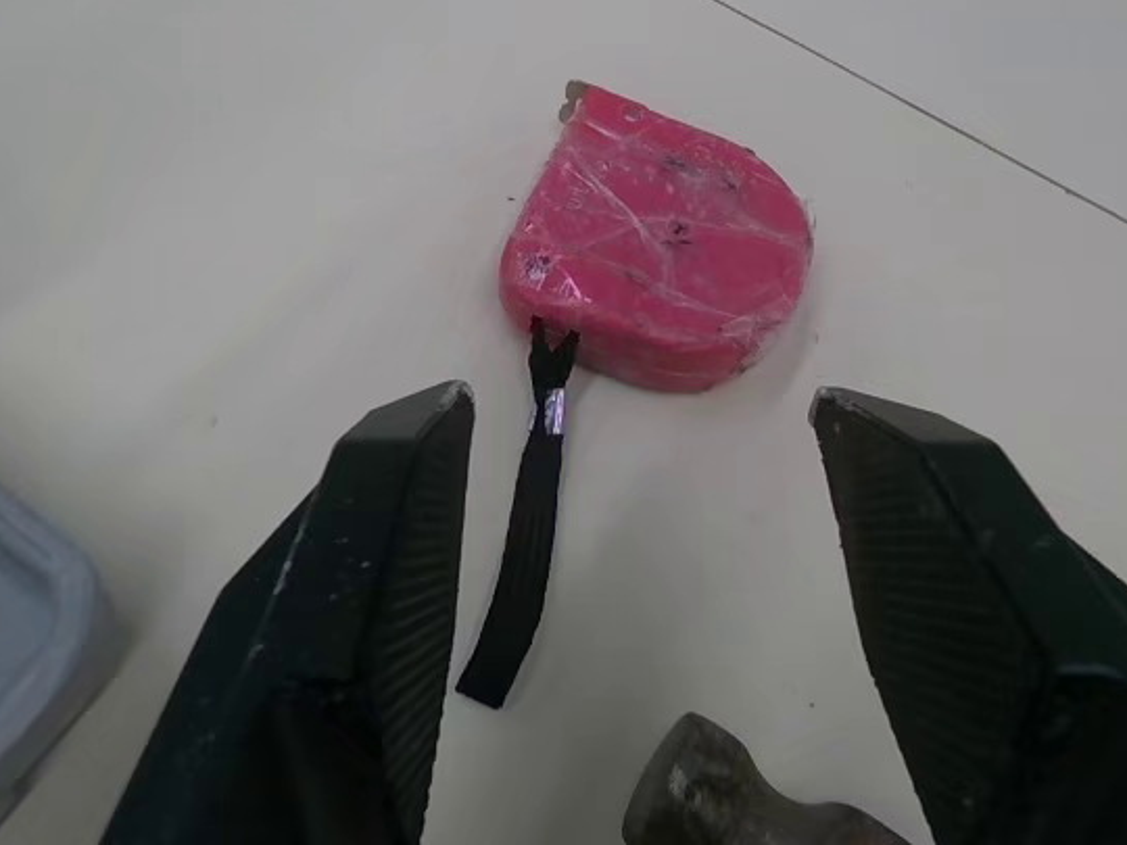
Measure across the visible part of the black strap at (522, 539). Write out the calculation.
Real size ≈ 6.6 cm
Endpoints: (488, 704), (564, 338)
Apparent size = √((564 - 488)² + (704 - 338)²) = 374 px
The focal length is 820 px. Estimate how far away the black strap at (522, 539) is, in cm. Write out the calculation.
Depth = focal length · real size / apparent size = 820 · 6.6 / 374 = 14.5 cm
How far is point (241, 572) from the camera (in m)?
0.07
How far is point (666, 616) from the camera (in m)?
0.14
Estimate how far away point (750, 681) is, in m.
0.13
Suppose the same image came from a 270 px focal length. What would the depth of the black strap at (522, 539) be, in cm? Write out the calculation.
Depth = focal length · real size / apparent size = 270 · 6.6 / 374 = 4.8 cm
